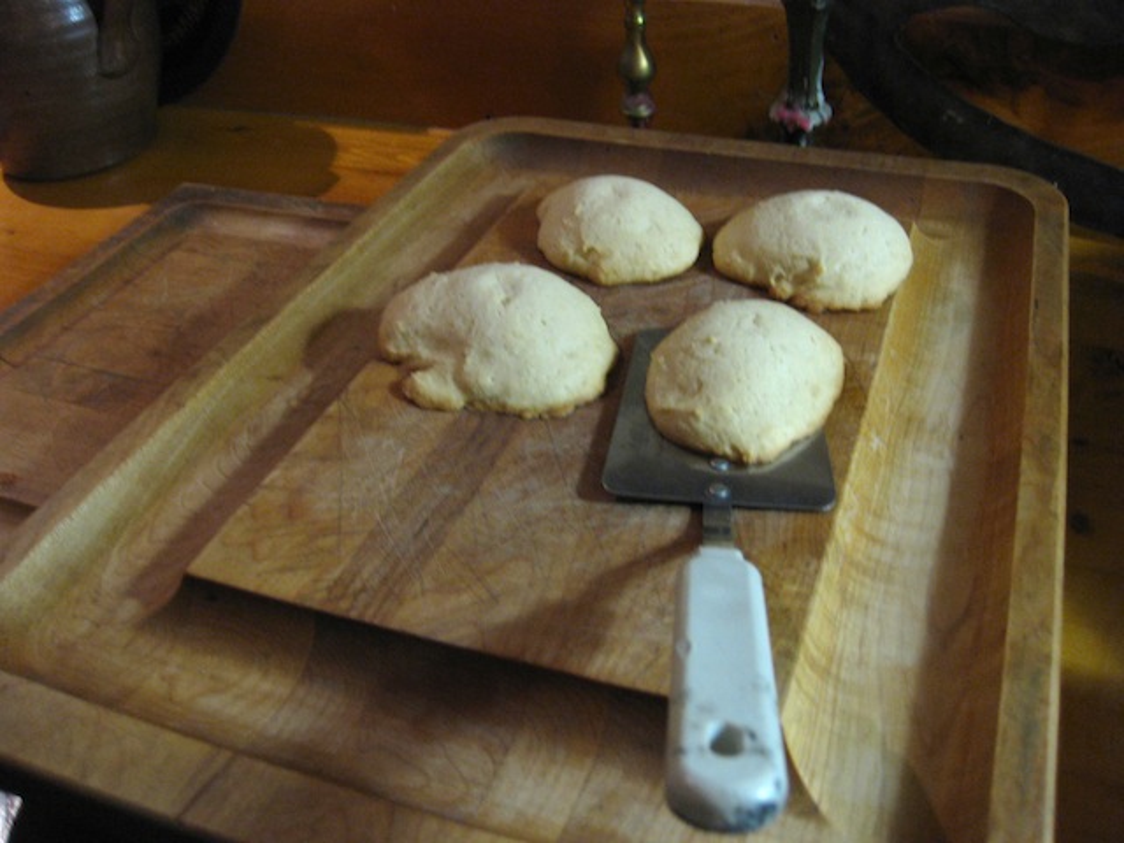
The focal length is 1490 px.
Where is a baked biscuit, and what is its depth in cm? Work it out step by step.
Position in the image: (497, 341)
Edge pixels: (380, 329), (615, 352)
Size in the image = sqrt((615 - 380)^2 + (352 - 329)^2) = 236 px
Actual size: about 9.8 cm
Depth = focal length * actual size / size in the image = 1490 * 9.8 / 236 = 61.9 cm
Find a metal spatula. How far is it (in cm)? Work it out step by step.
Position in the image: (719, 612)
Edge pixels: (662, 331), (740, 829)
Size in the image = sqrt((740 - 662)^2 + (829 - 331)^2) = 504 px
Actual size: about 14.3 cm
Depth = focal length * actual size / size in the image = 1490 * 14.3 / 504 = 42.3 cm
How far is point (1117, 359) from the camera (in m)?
0.677
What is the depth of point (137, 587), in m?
0.550
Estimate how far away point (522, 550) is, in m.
0.546
